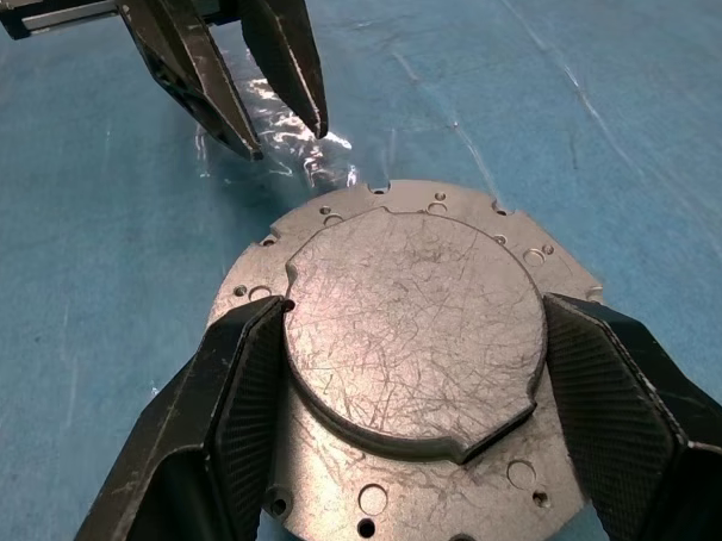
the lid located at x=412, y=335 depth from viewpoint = 0.095 meters
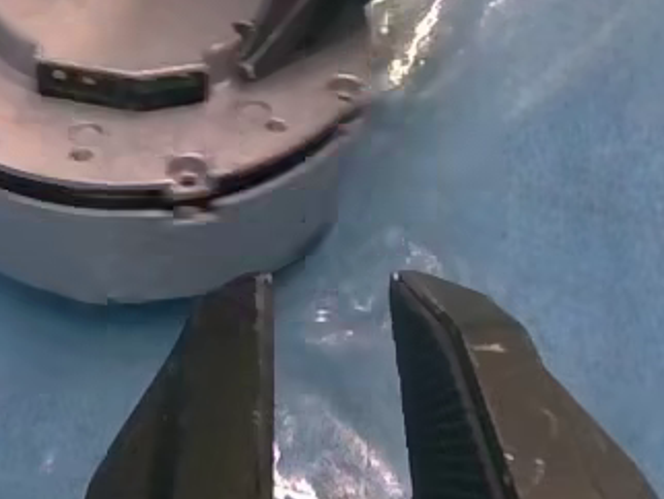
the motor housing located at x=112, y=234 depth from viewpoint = 0.128 meters
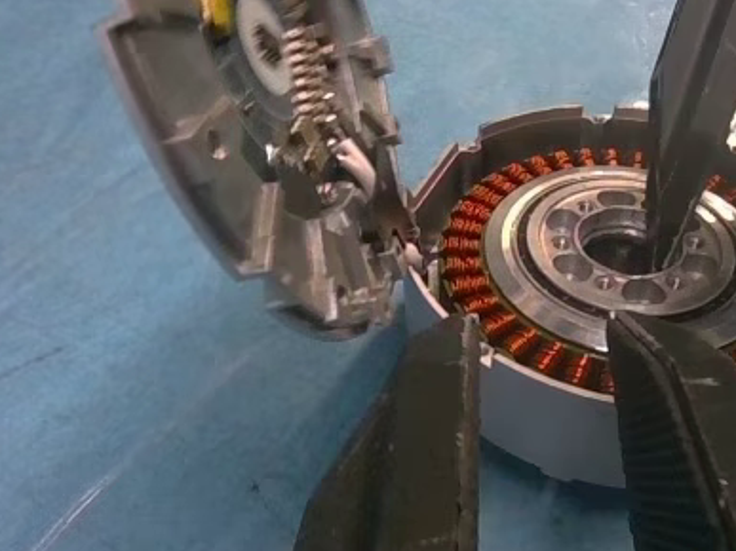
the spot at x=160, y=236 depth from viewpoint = 0.201 meters
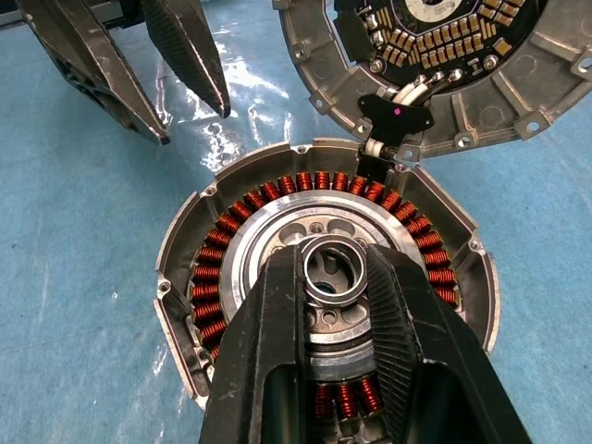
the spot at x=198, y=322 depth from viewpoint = 0.103 meters
